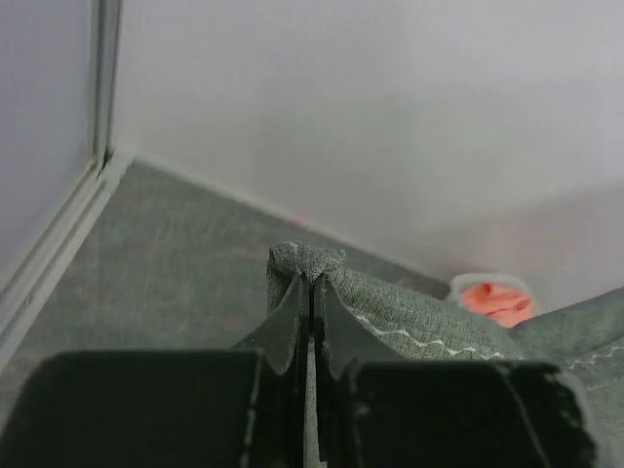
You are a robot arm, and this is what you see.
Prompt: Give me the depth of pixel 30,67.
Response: around 425 mm

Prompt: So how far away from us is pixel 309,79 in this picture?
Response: around 585 mm

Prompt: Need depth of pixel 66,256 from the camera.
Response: around 568 mm

